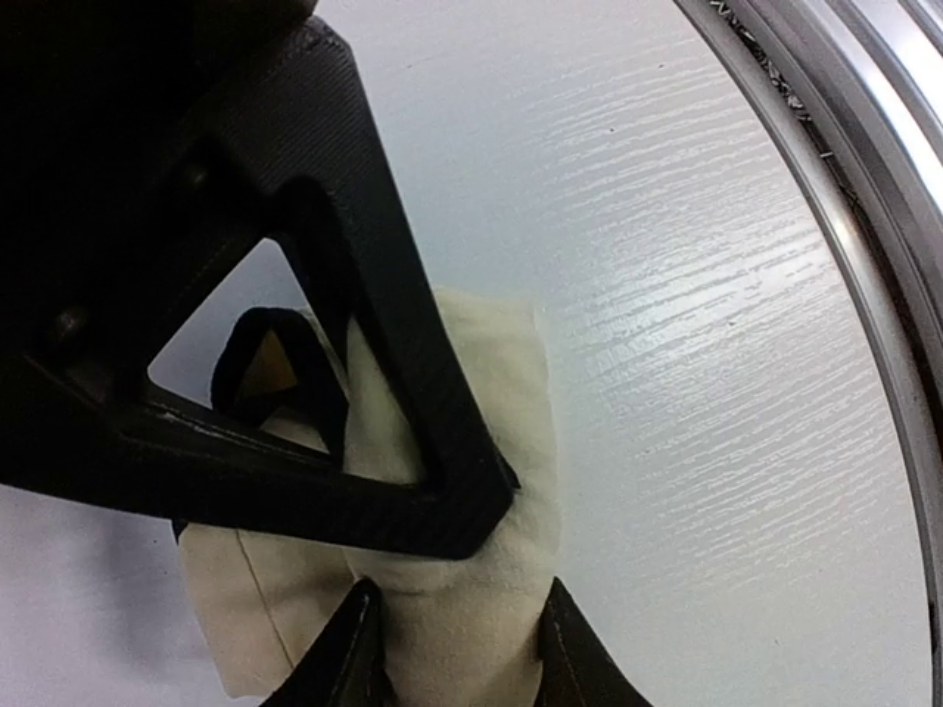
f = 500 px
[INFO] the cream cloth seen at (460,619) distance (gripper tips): 0.018 m
